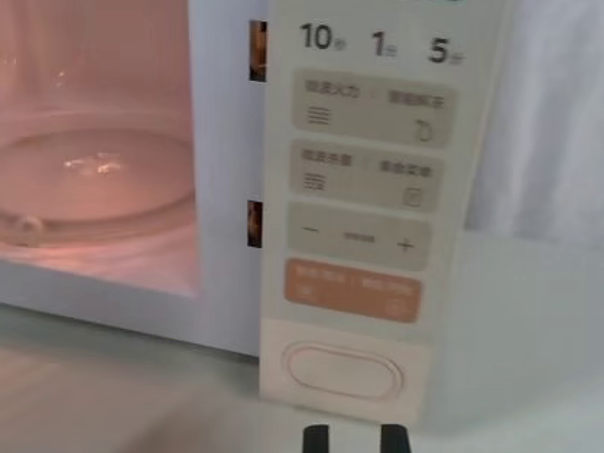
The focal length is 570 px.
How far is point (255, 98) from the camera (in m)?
0.213
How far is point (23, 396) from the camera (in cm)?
28.9
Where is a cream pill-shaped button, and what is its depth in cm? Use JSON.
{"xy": [330, 370], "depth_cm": 26.6}
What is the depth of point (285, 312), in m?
0.255
